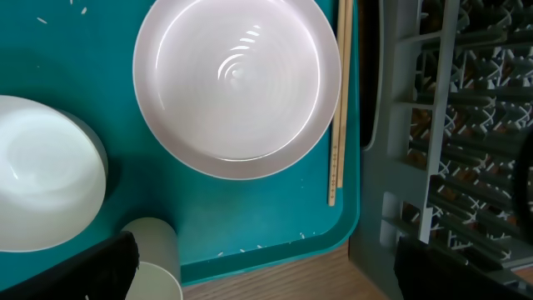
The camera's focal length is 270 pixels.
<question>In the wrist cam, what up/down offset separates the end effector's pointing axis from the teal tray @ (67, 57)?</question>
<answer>Up 4.4 centimetres</answer>
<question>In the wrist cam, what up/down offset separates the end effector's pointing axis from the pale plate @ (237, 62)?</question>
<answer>Up 3.6 centimetres</answer>
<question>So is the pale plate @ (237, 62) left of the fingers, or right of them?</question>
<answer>Left</answer>
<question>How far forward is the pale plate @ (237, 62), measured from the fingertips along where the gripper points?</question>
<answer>19.3 centimetres</answer>
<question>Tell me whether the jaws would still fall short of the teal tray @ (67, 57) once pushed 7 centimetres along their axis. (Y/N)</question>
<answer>Y</answer>
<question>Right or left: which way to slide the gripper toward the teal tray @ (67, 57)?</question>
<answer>Left</answer>
